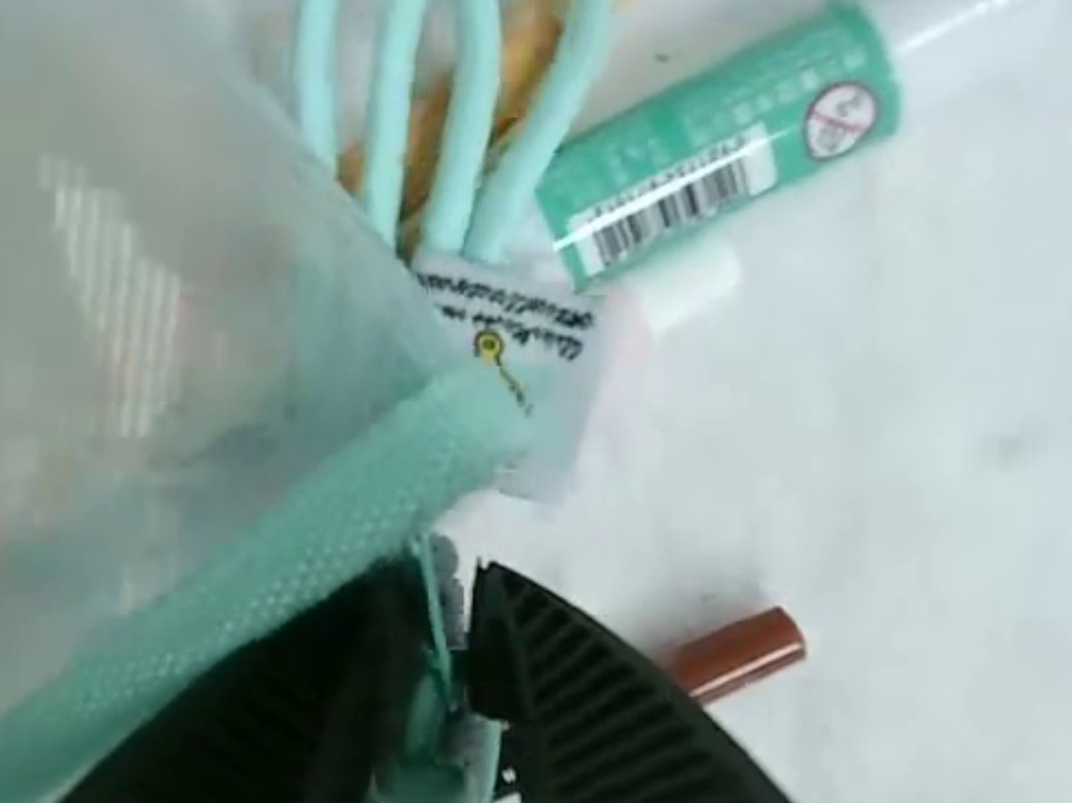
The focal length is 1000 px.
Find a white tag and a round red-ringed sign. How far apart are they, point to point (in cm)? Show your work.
White tag: pixel (522, 340), depth ≈ 15.2 cm
Round red-ringed sign: pixel (842, 114), depth ≈ 15.2 cm
Gap in the image plane ≈ 5.9 cm
Depth gap = 15.2 - 15.2 = 0.0 cm
Distance = sqrt(gap in the image plane^2 + depth gap^2) = sqrt(5.9^2 + 0.0^2) = 5.9 cm
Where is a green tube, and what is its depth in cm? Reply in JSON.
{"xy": [729, 136], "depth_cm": 15.1}
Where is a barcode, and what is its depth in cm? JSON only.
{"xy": [666, 205], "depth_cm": 15.3}
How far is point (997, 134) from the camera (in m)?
0.164
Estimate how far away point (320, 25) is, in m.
0.152
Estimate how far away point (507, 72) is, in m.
0.155
